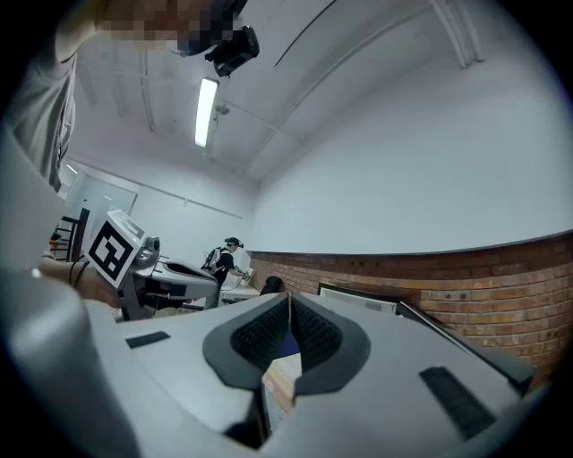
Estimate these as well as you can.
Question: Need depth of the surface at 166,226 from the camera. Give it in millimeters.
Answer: 2032

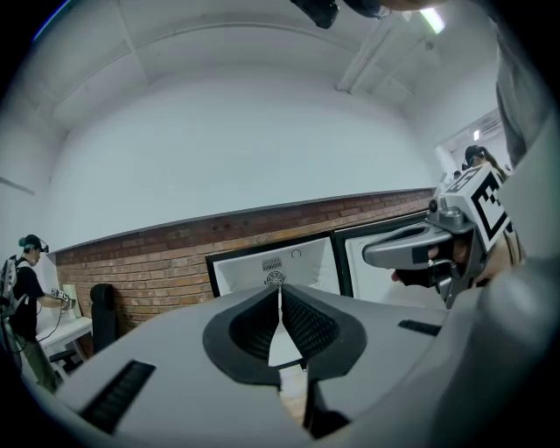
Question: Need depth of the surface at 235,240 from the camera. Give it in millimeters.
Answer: 763

